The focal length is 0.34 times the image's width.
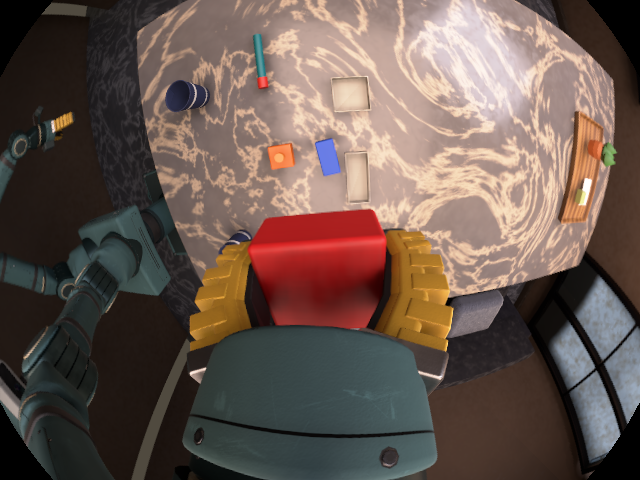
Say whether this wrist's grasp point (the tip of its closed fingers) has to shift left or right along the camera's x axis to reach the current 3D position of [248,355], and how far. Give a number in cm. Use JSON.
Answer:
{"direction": "left", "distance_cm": 1.6}

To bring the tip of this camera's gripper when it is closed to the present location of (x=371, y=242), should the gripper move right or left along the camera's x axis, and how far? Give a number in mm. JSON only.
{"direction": "right", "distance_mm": 19}

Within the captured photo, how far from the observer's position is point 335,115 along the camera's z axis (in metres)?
0.475

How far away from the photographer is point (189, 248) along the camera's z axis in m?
0.718

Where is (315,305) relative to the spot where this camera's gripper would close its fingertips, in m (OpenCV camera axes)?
(-0.004, 0.018, -0.013)

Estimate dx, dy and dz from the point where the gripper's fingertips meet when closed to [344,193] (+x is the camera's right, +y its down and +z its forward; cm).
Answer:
(6.6, -14.2, 46.6)

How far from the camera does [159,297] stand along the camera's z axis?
2038mm

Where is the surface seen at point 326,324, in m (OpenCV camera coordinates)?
(0.004, 0.046, 0.112)

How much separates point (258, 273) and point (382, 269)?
0.056 meters

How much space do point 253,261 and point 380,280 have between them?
58mm

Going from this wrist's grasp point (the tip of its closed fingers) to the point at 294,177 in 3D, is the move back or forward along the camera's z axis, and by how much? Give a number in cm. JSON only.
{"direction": "forward", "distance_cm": 45.0}

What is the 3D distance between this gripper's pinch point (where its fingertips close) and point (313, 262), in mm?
28

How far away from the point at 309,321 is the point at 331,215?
58 mm

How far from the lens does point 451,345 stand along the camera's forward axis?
1.143 metres

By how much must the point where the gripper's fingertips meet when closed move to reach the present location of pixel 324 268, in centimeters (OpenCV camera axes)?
(0.1, -0.2, -2.6)

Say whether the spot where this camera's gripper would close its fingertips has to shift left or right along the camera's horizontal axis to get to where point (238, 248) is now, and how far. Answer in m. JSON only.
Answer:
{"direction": "left", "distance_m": 0.045}

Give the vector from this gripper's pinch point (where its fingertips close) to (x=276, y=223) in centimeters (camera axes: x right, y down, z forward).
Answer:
(-2.3, -2.2, -1.2)

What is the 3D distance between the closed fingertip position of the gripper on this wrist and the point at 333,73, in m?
0.516

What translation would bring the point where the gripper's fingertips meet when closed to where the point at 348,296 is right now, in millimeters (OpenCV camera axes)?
(12, 13, -17)

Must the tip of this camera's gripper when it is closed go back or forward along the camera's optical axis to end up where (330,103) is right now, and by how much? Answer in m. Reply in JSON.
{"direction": "forward", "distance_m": 0.342}
